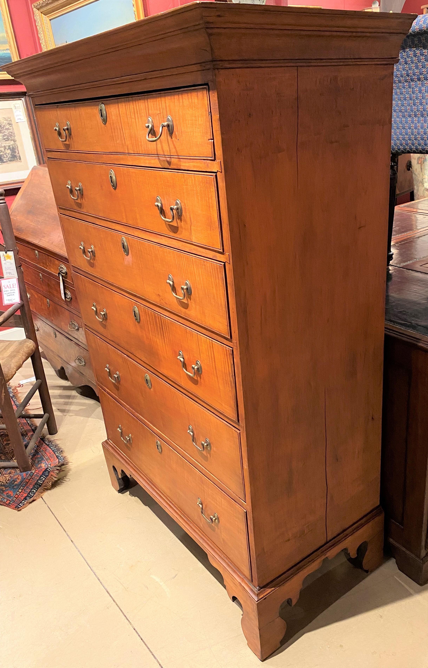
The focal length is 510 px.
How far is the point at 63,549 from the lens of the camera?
78.2 inches

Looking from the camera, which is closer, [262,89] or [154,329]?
[262,89]

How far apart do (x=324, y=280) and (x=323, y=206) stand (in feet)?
0.58

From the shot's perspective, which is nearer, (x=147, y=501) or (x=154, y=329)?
(x=154, y=329)

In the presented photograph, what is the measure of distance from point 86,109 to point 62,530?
5.22 feet

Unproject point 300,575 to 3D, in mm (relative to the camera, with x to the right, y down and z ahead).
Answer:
(254, 707, 1496)

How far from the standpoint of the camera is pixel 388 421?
64.4 inches

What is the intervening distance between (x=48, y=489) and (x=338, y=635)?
1382mm

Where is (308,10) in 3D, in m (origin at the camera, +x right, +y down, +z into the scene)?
(0.18, -0.61, 0.96)

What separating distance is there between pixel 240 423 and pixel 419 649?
0.90 m

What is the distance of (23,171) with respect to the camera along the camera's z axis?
11.7 ft

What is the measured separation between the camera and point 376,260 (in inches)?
53.4

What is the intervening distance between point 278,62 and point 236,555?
4.16 ft

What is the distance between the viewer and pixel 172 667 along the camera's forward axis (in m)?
1.51

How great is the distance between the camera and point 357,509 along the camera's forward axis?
5.35ft

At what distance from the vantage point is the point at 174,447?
64.7 inches

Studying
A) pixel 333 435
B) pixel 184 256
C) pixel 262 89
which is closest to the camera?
pixel 262 89

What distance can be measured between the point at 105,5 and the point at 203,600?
3.05m

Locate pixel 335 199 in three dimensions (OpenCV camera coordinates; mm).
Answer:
(284, -315, 1195)

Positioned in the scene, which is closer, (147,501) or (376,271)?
(376,271)

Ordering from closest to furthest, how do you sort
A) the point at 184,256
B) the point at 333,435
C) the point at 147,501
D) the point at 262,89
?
the point at 262,89
the point at 184,256
the point at 333,435
the point at 147,501

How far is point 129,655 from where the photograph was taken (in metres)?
1.56

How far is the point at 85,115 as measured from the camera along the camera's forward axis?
56.6 inches
